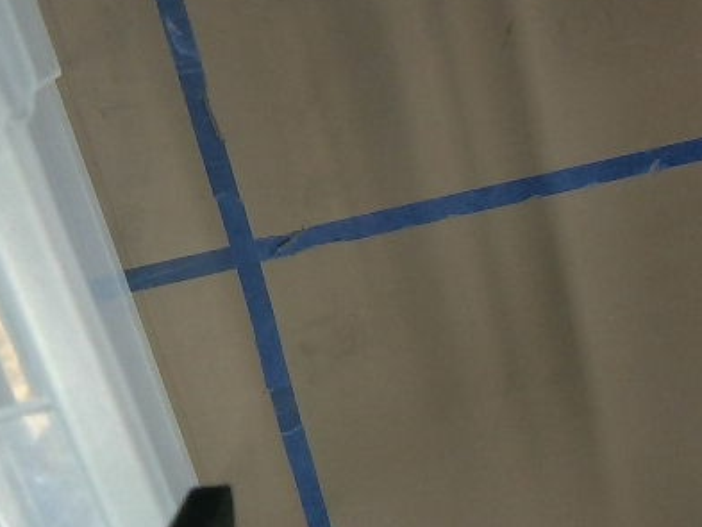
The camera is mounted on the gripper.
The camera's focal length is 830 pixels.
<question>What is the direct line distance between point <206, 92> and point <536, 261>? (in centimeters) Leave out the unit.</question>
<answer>15.4</answer>
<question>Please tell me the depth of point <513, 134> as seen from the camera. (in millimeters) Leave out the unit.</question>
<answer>334</answer>
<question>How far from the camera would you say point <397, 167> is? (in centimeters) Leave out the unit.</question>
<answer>33.8</answer>
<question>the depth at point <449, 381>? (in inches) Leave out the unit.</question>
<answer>14.6</answer>
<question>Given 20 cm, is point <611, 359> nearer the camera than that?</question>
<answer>No.</answer>
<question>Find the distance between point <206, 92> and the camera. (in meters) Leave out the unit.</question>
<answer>0.325</answer>
